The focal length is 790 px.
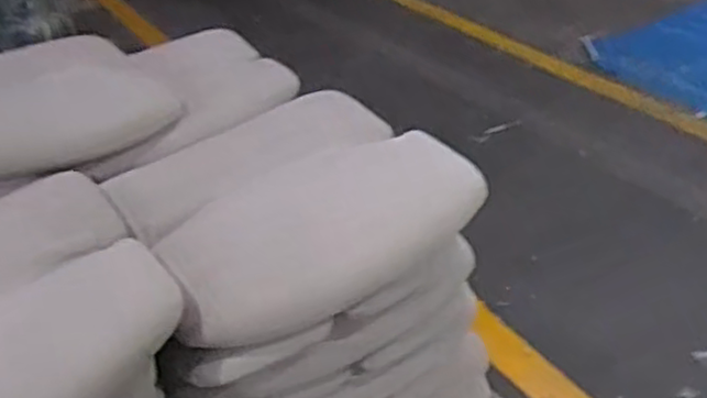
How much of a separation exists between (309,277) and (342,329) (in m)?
0.088

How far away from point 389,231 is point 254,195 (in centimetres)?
20.4

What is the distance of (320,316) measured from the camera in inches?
37.14

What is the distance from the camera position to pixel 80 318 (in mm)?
860

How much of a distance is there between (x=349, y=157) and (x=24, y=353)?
49.6 centimetres

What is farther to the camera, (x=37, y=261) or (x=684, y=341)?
(x=684, y=341)

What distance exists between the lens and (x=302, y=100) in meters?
1.252

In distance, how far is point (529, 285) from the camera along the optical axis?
2264 millimetres

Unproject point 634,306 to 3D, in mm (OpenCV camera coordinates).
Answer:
(782, 298, 2185)

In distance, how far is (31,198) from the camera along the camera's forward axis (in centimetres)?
106.2

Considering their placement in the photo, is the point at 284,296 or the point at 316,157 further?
the point at 316,157

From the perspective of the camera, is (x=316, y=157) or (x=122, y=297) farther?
(x=316, y=157)

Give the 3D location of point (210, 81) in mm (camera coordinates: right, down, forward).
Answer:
(-243, -199, 1337)

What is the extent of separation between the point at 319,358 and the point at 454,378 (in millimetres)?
254

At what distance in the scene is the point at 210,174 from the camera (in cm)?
110.8

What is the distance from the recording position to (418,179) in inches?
41.21

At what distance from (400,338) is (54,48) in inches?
31.87

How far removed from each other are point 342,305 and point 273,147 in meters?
0.311

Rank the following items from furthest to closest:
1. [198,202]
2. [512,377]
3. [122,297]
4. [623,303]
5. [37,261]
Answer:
[623,303] > [512,377] > [198,202] > [37,261] > [122,297]

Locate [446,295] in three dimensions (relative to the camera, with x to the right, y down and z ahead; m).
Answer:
(0.126, 0.130, 1.062)

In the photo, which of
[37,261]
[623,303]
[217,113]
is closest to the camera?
[37,261]

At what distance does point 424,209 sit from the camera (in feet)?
3.277

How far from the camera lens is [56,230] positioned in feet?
3.306
